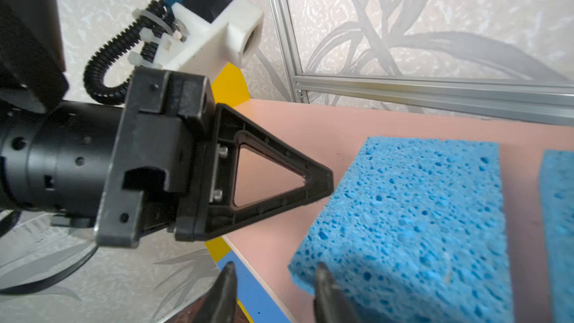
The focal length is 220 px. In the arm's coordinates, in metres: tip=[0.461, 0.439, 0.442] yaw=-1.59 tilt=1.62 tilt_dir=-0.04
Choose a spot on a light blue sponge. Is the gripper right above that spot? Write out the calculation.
Light blue sponge: at (407, 237)
Spot straight below the gripper: (284, 309)
Offset right in the image ≈ 0.061 m
Offset up in the image ≈ 0.007 m
Image right, in the arm's axes = (cos(yaw), sin(yaw)) = (cos(-1.59), sin(-1.59)) = (-0.019, -1.000)
Image up, in the arm's axes = (-sin(yaw), cos(yaw)) = (1.000, -0.019)
Move = offset right × image right + offset up × image up = 0.061 × (-0.019, -1.000) + 0.007 × (1.000, -0.019) = (0.006, -0.061) m
Target = tip + move = (0.461, 0.439) + (0.006, -0.061) = (0.467, 0.378) m
Distance to move = √(0.006² + (-0.061)²) = 0.061 m
Lined up (within 0.02 m)? 0.061 ≥ 0.02, so no
